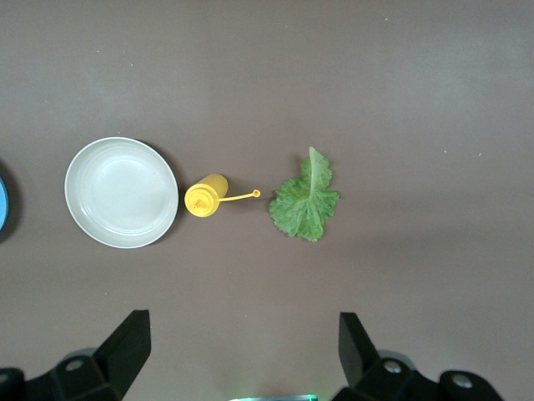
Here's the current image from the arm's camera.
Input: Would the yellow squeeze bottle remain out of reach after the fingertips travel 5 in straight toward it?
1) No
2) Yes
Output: 2
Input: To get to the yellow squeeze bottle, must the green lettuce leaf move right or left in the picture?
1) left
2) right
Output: 1
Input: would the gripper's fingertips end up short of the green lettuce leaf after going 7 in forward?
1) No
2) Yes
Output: 2
